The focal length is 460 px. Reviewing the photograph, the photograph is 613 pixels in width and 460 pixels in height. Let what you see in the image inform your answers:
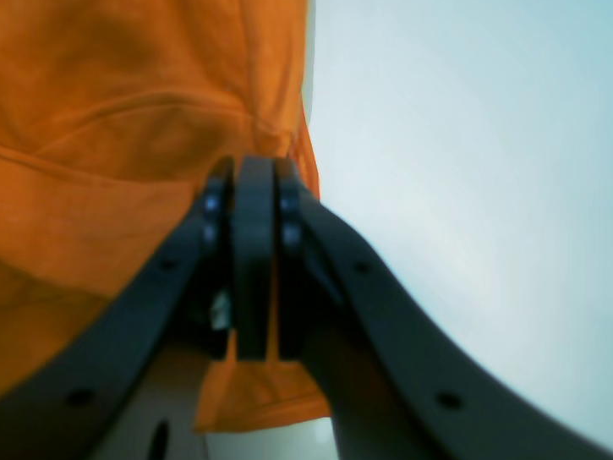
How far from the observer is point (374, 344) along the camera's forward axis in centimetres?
6.6

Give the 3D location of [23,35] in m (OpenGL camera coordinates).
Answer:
(-0.095, 0.065, -0.147)

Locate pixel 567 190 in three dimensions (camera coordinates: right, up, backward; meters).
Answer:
(0.091, 0.014, -0.172)

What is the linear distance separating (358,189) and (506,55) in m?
0.069

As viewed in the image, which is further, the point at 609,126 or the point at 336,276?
the point at 609,126

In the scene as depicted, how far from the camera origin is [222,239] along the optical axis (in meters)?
0.094

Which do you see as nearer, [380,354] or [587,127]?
[380,354]

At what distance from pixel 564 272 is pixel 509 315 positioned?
24 millimetres

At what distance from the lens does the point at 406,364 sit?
63 mm

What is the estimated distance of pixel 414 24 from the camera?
0.556ft

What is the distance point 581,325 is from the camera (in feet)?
0.569

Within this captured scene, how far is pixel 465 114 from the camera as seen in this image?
0.171m

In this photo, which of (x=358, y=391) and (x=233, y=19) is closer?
(x=358, y=391)

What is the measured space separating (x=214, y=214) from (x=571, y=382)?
0.492 feet

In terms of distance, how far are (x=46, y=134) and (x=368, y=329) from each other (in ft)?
0.447

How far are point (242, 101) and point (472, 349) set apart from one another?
119 millimetres

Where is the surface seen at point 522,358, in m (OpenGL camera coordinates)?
(0.077, -0.046, -0.174)

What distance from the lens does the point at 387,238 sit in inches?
6.79

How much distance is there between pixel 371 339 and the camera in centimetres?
6.7

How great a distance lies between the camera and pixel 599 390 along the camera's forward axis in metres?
0.174

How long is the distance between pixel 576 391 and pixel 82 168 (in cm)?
19.1
